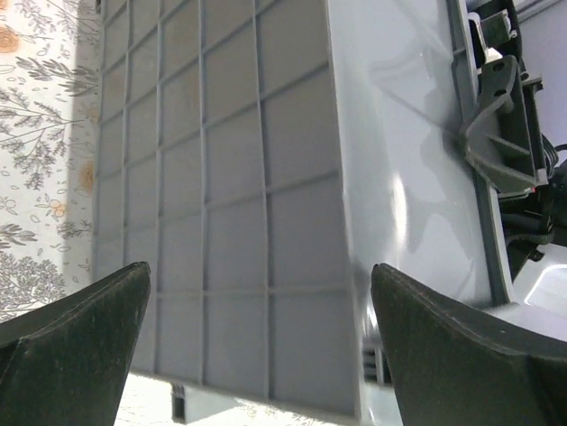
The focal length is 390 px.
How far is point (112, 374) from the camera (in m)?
0.114
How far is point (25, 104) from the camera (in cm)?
37.8
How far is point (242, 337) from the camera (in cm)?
19.0
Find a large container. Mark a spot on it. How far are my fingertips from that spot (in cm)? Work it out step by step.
Where the fingertips would meet: at (261, 269), depth ≈ 14.9 cm
Large container: at (285, 176), depth ≈ 18.4 cm
Ahead = object depth - fingertip depth = 18.4 - 14.9 = 3.5 cm
Right of the fingertips ≈ 1.1 cm
Down from the fingertips ≈ -4.0 cm
Straight-line distance = sqrt(ahead^2 + right^2 + down^2) = sqrt(3.5^2 + 1.1^2 + (-4.0)^2) = 5.4 cm
